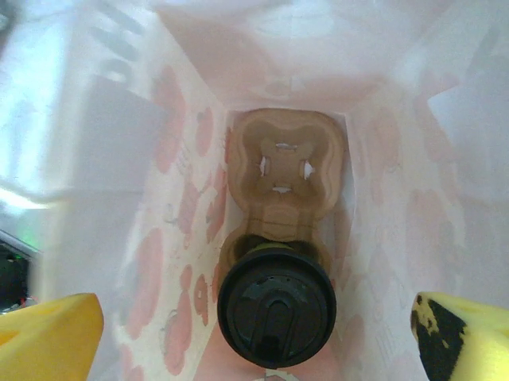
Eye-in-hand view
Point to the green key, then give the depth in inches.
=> no green key visible
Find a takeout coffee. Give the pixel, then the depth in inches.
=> x=277, y=313, 8.6 inches
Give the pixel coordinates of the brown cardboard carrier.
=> x=282, y=170
